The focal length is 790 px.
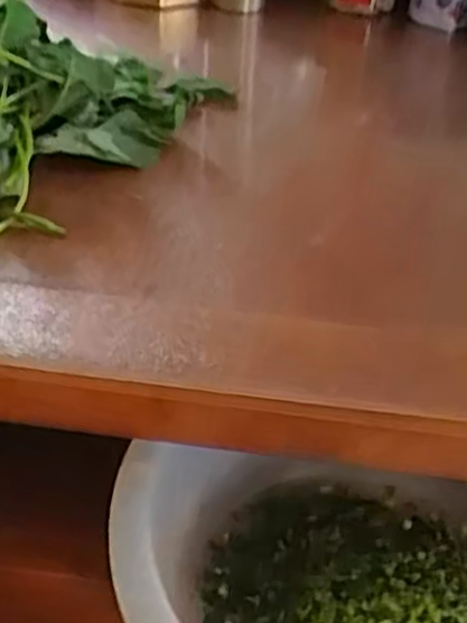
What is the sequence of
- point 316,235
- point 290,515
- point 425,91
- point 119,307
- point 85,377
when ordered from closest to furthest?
point 85,377 → point 119,307 → point 290,515 → point 425,91 → point 316,235

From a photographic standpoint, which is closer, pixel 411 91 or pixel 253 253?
pixel 253 253

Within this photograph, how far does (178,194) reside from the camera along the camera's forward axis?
22.66 inches

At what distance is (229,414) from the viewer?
40.8 cm

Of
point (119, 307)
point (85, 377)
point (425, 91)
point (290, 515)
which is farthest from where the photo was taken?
point (425, 91)

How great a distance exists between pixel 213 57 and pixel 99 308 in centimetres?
59.5

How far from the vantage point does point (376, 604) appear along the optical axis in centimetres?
46.9

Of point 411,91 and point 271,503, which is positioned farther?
point 411,91

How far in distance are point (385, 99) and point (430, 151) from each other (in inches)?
4.14

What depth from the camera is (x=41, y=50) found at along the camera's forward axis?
57.0 centimetres

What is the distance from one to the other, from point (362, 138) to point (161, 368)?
754 millimetres

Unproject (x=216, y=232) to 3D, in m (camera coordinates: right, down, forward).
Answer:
(-0.011, -0.051, 0.532)

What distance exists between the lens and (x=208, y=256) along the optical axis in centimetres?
50.7

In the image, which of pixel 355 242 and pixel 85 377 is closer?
pixel 85 377

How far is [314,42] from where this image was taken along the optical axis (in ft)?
3.162

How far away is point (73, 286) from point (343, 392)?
0.584 feet

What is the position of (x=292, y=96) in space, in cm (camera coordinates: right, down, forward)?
(7.7, -27.2, 105.9)

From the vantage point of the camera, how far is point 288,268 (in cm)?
49.2

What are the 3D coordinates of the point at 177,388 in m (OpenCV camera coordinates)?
(-0.029, 0.040, 0.410)

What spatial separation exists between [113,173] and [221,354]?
221mm

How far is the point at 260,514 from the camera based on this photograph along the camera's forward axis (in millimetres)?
580

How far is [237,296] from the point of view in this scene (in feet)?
1.525

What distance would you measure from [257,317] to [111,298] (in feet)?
0.279
